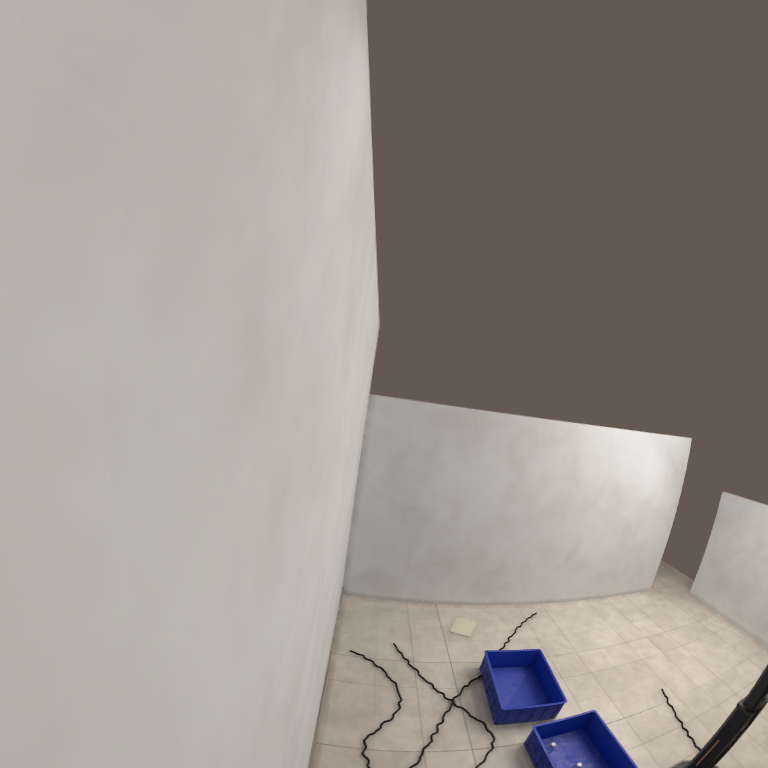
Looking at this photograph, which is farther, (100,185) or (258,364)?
(258,364)

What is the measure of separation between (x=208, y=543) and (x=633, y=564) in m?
4.681

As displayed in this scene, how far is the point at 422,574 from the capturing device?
3080mm

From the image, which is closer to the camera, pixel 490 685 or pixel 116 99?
pixel 116 99

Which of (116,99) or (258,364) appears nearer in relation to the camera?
(116,99)

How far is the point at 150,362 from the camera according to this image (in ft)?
0.401

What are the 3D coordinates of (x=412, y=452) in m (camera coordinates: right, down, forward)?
(0.250, 0.601, 3.076)

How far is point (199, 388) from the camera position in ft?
0.553

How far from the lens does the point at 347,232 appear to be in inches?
21.90

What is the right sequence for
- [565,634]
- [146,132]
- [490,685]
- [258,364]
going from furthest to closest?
[565,634]
[490,685]
[258,364]
[146,132]

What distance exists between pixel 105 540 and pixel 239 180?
185mm

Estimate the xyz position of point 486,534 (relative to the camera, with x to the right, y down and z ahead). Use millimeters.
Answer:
(975, 1431, 3082)

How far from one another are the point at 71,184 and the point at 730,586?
5.189m

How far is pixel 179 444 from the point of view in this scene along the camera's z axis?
0.153m

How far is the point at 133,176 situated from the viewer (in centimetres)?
8.5

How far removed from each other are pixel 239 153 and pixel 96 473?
0.167 metres

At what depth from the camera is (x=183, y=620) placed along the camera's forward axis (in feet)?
0.495

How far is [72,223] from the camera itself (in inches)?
2.60

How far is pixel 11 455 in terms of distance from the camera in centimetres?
5.5

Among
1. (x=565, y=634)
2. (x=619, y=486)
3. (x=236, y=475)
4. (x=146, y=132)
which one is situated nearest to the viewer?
(x=146, y=132)

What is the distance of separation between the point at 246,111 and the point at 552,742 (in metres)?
2.899

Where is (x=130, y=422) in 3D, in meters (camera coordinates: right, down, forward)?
(-0.098, 0.015, 0.113)

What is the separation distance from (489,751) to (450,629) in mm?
1389
